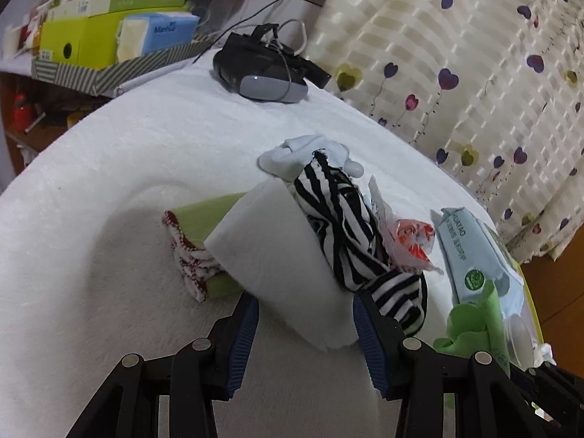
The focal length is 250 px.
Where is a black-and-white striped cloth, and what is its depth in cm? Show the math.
Pixel: (335, 209)
Endpoints: (331, 267), (379, 231)
Size in the image = sqrt((379 - 331)^2 + (267 - 231)^2) = 60 px
True size: about 3.2 cm
Depth = focal length * true size / size in the image = 250 * 3.2 / 60 = 13.3 cm
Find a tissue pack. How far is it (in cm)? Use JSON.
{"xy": [477, 255], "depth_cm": 23.3}
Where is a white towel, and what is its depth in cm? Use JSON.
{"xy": [265, 243], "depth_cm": 10.4}
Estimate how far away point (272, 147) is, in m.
0.25
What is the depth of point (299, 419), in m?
0.11
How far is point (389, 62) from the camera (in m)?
0.48
